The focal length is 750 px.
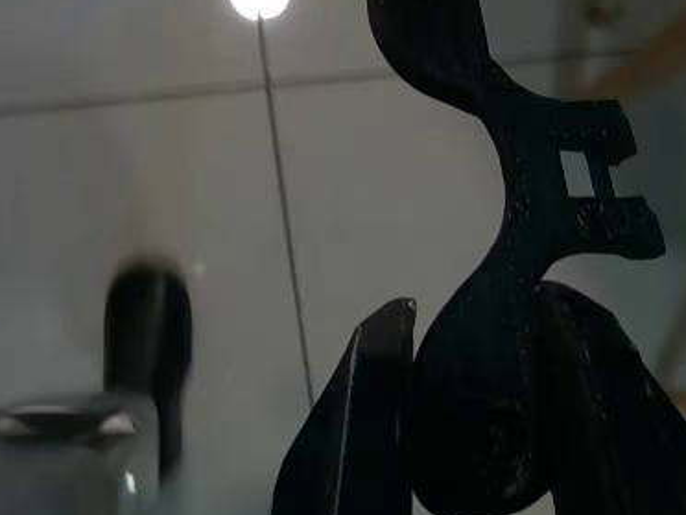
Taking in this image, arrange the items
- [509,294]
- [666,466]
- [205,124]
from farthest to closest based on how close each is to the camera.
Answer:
[205,124] → [509,294] → [666,466]

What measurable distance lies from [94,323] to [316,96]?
10.70 inches

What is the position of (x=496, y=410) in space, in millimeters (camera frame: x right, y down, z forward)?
(19, 19, 94)

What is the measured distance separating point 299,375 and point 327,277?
0.090 m

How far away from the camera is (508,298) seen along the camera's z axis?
0.100 meters

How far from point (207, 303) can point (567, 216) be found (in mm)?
579

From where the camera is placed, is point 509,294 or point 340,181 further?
point 340,181

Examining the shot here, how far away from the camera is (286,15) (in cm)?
67.9

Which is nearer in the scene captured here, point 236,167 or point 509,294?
point 509,294

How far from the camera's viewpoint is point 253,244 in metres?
0.675

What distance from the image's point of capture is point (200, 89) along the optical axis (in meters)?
0.664

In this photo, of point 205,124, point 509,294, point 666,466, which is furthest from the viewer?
point 205,124

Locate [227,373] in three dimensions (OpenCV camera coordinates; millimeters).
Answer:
(-98, 99, 673)

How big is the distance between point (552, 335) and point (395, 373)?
21 mm

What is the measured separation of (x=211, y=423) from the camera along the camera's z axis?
2.204 ft

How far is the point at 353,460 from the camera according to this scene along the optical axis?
0.076 metres

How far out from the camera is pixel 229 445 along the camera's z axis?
67.5cm

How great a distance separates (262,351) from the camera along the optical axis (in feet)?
2.224

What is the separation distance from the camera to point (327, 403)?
0.088 metres

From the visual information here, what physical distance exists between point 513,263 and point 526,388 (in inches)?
0.77

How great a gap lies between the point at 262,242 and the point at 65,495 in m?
0.381

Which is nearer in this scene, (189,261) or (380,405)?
(380,405)

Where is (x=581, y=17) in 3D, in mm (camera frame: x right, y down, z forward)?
(252, -253, 760)
